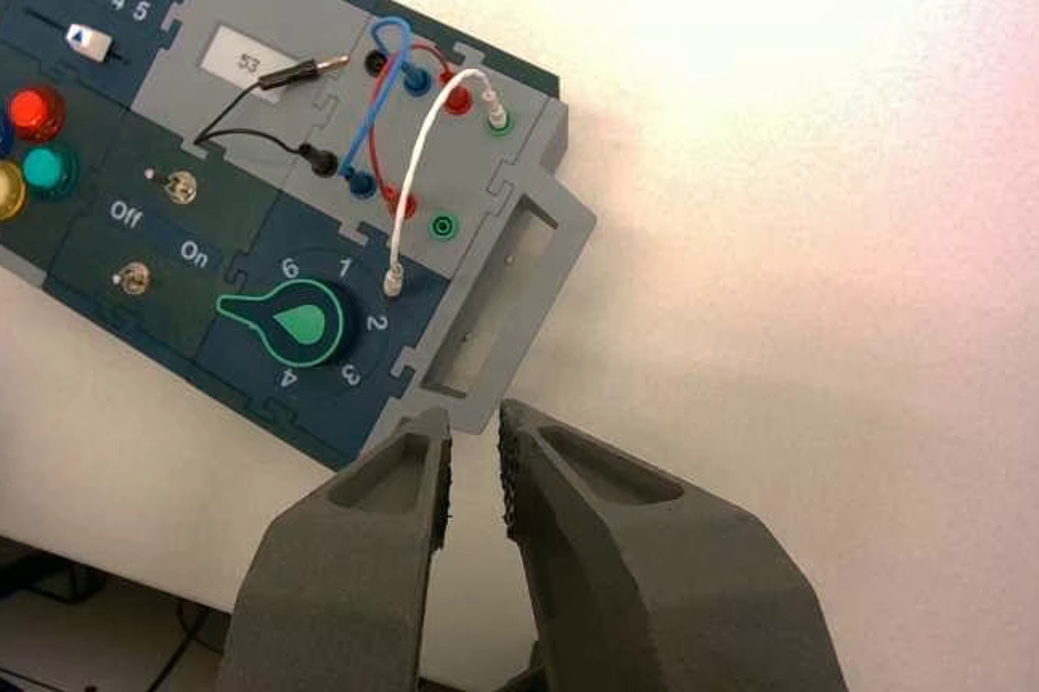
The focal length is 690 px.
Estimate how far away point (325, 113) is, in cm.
34.4
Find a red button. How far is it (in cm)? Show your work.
Location: (36, 105)
Edges: (8, 114), (65, 114)
Apparent size = 65 - 8 = 57 px
Real size ≈ 2.9 cm
Depth = focal length · real size / apparent size = 690 · 2.9 / 57 = 35.1 cm
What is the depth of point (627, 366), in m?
0.40
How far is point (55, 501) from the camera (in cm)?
46.7
